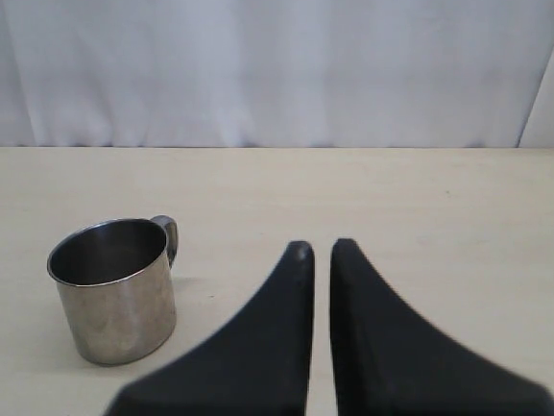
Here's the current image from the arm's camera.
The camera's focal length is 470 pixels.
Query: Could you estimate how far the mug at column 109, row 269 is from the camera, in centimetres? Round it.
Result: The distance from the camera to the mug at column 109, row 269 is 40 centimetres.
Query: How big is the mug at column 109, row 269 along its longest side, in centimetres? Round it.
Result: The longest visible dimension of the mug at column 109, row 269 is 11 centimetres.
